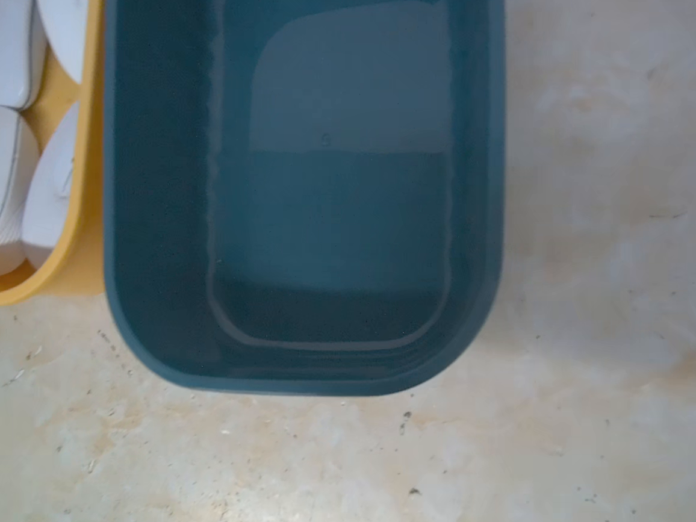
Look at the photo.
Is the point at (x=646, y=90) set back farther from the camera than the point at (x=15, y=35)? Format: JSON Answer: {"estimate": false}
Report the depth value at the point at (x=335, y=453). [cm] Format: JSON Answer: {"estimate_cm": 20.4}
Estimate the camera's range to the point at (x=586, y=222). [cm] Format: JSON Answer: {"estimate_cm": 19.4}
How far does the point at (x=681, y=382) lie from the point of view of this shot, in cm? Format: JSON Answer: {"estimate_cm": 17.6}
Is the point at (x=128, y=226) out past 28 centimeters from the camera? Format: JSON Answer: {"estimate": false}
Report the point-to-point distance between the point at (x=128, y=226) and the point at (x=495, y=417). [cm] Format: JSON Answer: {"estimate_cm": 18.8}
Where along the depth axis is the point at (x=495, y=417), counting from the camera, in cm? Format: JSON Answer: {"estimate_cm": 19.0}
